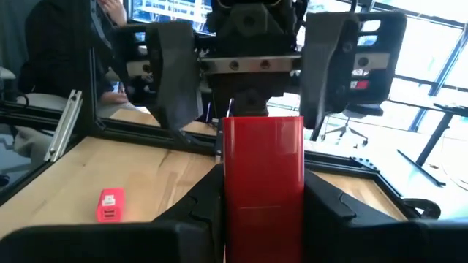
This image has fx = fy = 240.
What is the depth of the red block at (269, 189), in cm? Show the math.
True size ≈ 2.7 cm
Opposite edges: (224, 190), (303, 189)
Size in pixels = √((303 - 224)² + (190 - 189)²) = 79 px
Distance from the camera = focal length · true size / size in pixels = 240 · 2.7 / 79 = 8.2 cm
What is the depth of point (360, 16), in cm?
13.4
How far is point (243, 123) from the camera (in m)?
0.08
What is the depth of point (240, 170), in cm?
7.9
